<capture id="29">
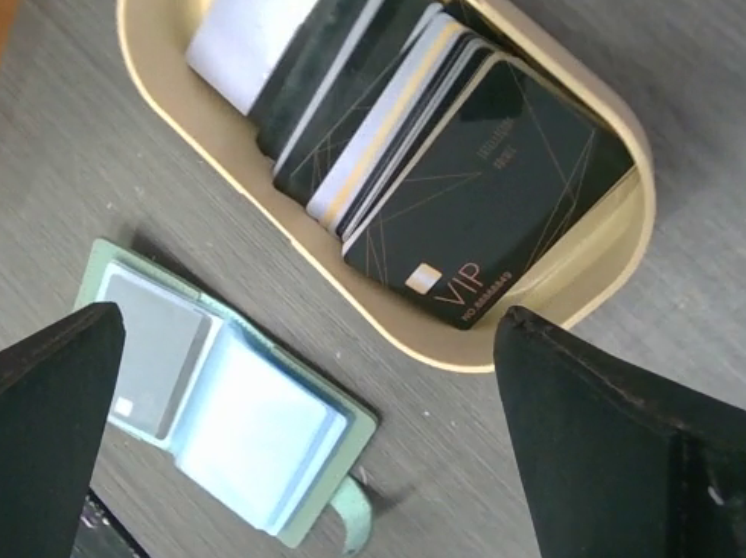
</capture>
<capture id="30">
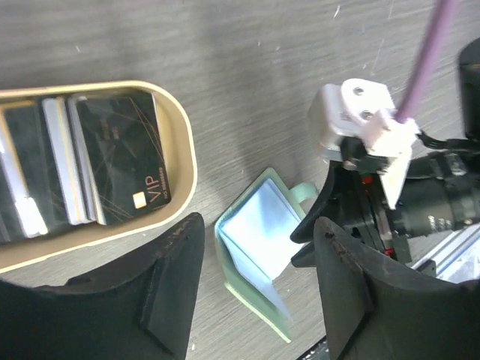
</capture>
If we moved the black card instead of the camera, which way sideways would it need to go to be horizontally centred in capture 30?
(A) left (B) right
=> B
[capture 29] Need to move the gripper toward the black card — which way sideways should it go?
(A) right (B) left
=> A
